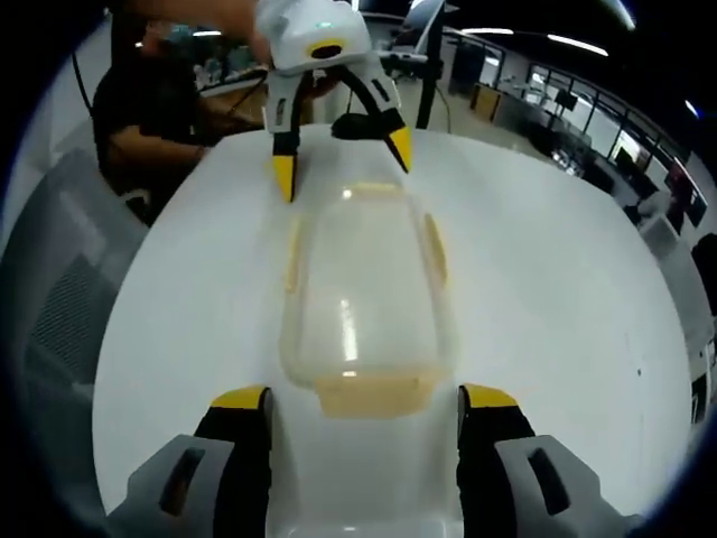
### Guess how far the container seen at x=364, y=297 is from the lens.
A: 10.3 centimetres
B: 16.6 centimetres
B

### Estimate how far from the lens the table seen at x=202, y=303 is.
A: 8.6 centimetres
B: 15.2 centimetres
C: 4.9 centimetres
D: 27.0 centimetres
B

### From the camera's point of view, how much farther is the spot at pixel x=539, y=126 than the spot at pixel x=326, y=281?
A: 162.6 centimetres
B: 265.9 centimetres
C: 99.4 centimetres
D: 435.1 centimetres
B

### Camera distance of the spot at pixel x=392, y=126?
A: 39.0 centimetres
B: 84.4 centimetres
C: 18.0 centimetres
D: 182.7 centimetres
C

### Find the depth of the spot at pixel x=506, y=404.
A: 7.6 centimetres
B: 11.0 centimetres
A

